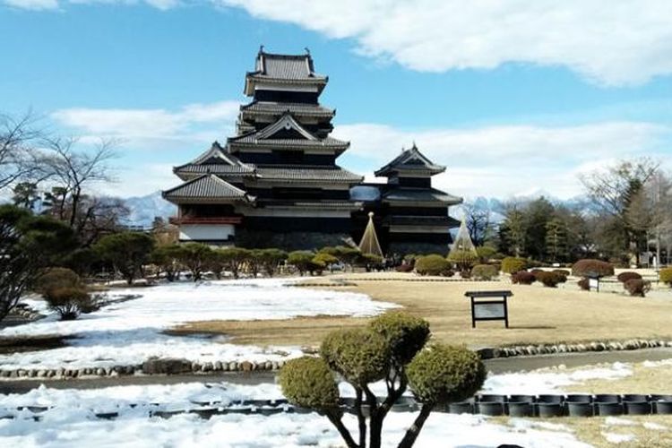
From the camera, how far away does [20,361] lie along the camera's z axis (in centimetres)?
1136

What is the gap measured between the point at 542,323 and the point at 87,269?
894 inches

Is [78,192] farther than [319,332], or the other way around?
[78,192]

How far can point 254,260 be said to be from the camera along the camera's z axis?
125 feet

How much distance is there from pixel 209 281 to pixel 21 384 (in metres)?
23.2

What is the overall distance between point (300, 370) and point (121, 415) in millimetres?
3276

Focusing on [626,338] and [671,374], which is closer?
[671,374]

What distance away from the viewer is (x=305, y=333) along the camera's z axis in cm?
1454

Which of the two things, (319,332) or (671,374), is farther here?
(319,332)

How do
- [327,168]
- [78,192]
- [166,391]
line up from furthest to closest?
1. [327,168]
2. [78,192]
3. [166,391]

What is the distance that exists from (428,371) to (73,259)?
2439 centimetres

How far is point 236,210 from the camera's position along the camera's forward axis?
160 feet

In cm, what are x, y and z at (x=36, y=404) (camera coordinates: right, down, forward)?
(-377, 227, 814)

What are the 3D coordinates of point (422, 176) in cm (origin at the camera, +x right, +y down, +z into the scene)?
(757, -420, 5672)

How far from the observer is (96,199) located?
6081cm

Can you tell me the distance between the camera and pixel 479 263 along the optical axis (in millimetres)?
46281

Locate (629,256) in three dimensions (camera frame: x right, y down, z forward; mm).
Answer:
(30478, 3397, 67250)

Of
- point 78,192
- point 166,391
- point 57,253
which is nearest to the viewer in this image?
point 166,391

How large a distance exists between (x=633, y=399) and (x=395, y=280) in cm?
2798

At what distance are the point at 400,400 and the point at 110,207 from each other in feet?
195

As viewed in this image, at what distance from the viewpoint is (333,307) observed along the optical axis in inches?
806

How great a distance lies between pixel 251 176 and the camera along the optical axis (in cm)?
5025

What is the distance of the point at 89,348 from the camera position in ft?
40.9
